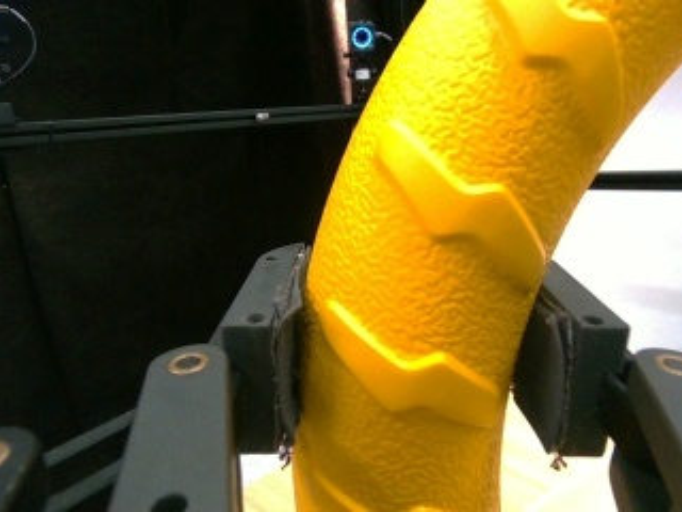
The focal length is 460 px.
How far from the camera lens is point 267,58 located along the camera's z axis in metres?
1.22

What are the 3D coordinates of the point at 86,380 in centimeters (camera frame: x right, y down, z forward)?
(-57.5, 28.3, 107.4)

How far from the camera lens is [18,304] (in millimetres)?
979

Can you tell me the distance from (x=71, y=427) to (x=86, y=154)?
2.003 feet

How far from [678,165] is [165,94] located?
1.51 m

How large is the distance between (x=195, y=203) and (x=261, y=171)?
7.75 inches

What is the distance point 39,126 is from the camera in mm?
855

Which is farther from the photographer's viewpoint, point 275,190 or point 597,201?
point 597,201

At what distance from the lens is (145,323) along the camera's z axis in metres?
1.13

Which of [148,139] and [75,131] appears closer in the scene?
[75,131]

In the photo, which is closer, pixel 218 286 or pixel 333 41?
pixel 218 286

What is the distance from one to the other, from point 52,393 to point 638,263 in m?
1.78

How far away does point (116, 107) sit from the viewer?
3.294 feet

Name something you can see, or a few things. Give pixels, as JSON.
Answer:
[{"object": "yellow ring", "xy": [435, 265]}]

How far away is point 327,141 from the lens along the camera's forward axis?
1.39 m

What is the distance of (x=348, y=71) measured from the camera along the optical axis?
54.12 inches

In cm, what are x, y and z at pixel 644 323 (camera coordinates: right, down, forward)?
(110.5, 24.4, 162.1)

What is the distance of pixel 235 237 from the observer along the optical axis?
4.030ft
